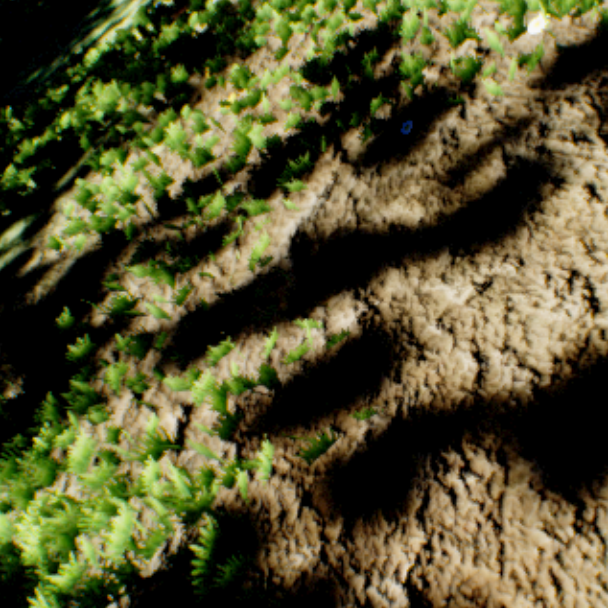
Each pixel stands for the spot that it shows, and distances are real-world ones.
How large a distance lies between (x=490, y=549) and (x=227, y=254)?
150cm

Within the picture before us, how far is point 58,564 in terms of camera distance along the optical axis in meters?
1.87

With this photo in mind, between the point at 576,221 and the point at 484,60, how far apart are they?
2.79 ft

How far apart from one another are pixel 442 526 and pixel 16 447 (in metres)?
1.58

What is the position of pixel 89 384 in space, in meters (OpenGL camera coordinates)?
(-0.76, -0.29, -2.38)

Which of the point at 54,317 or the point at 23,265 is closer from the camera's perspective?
the point at 54,317

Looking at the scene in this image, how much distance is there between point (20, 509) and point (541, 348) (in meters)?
1.66

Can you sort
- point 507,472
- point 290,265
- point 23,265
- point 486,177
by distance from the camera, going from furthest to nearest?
1. point 23,265
2. point 290,265
3. point 486,177
4. point 507,472

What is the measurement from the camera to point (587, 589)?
1054 millimetres

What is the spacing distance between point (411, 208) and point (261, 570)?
1121mm

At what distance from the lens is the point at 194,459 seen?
186 centimetres

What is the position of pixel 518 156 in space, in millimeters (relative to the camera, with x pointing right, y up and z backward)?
(638, 436, -1735)

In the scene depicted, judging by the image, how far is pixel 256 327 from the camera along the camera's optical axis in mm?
2047

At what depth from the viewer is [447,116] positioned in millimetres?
2031

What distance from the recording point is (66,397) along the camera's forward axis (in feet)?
7.65

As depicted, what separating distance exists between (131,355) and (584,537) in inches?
67.3

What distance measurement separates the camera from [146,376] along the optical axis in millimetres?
2212

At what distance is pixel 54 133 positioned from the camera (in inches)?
168

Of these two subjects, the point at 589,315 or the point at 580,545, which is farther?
the point at 589,315

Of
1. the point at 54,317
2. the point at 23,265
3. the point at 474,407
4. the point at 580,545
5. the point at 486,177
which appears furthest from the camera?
the point at 23,265

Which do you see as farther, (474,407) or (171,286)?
(171,286)

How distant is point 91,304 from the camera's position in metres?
2.74

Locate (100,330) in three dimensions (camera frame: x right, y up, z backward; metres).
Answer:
(-0.78, -0.10, -2.56)
